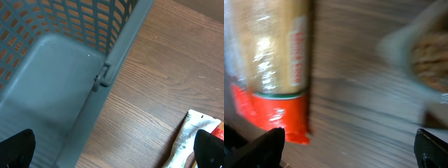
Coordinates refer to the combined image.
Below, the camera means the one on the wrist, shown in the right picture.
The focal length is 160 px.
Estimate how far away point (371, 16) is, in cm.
9.3
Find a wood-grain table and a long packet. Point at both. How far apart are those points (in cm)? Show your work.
Wood-grain table: at (354, 89), depth ≈ 12.0 cm
Long packet: at (266, 55), depth ≈ 10.8 cm
Offset in the image plane ≈ 6.5 cm
Depth offset = 12.0 - 10.8 = 1.2 cm
Straight-line distance = √(offset in the image plane² + depth offset²) = √(6.5² + 1.2²) = 6.6 cm
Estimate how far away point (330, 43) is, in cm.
11.4
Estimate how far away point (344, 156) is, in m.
0.160
